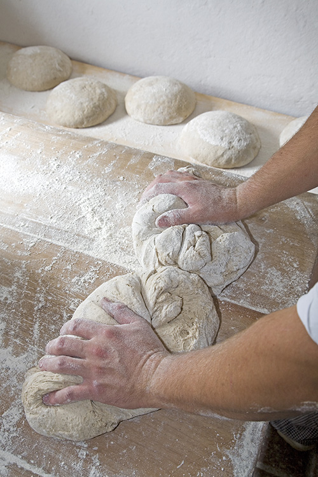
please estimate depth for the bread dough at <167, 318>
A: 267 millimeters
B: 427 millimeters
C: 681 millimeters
C
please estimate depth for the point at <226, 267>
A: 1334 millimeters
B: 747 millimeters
B
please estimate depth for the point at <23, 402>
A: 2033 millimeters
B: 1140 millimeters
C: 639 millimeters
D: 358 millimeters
C
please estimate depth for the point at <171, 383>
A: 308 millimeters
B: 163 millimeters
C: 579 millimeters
C
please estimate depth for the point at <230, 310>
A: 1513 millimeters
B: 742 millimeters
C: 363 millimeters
B
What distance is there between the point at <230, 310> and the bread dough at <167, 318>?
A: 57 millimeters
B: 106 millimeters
B
